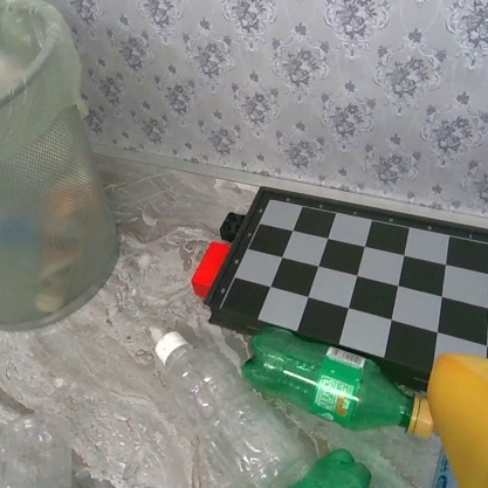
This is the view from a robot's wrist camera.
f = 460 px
To extend this photo's scene beyond the yellow cap near (421, 423), continuing away from the gripper, should I add canvas on the left or right edge?
right

If only the left half of the picture were kept, would the part of the black-and-white checkerboard near (394, 288) be cropped out?
yes

The green bottle near (335, 471) would fall on which page of a book spread, left or right, if the image is printed as-is?
right

If I pad the canvas so the black-and-white checkerboard near (394, 288) ends up centred, which side needs no padding, left or right?
left

If this photo were rotated 90 degrees clockwise, would the yellow cap near (421, 423) be below or above the red block near (213, 260)?
below

